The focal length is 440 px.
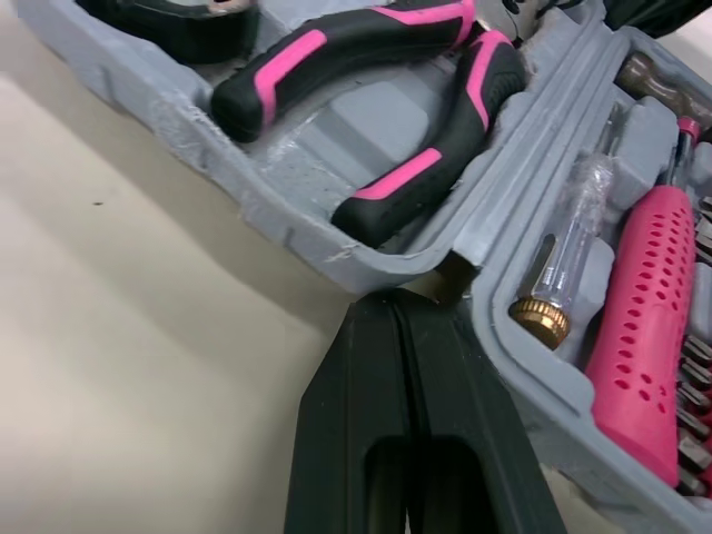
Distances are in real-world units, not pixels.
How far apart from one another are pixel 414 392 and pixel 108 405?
0.175 ft

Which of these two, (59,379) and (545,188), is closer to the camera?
(59,379)

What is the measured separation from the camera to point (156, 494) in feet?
0.238

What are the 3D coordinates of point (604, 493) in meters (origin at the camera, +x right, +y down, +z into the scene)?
(0.051, 0.045, 0.088)

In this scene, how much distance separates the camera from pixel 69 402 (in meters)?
0.074

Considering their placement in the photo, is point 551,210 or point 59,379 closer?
point 59,379

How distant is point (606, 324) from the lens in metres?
0.110

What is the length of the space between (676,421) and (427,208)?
81 millimetres

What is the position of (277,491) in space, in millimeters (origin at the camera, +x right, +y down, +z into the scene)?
(-14, 40, 79)

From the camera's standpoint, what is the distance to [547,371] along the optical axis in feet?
0.280

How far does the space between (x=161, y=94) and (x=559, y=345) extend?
10.4 cm

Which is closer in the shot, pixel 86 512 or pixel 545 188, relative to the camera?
pixel 86 512

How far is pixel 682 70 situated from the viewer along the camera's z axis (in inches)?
7.54

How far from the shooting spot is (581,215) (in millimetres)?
120

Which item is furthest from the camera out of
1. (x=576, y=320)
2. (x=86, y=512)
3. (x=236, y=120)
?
(x=576, y=320)

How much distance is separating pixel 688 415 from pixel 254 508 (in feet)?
0.339

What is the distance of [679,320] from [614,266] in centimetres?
2.1

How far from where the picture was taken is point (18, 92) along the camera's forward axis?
0.095 meters

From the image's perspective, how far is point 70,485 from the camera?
0.069 metres

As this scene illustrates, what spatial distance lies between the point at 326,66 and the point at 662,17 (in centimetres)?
18.3

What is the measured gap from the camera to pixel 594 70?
16.0 cm

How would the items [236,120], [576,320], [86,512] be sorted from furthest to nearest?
1. [576,320]
2. [236,120]
3. [86,512]

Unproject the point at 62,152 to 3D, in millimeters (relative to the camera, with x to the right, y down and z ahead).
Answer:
(-63, -26, 92)
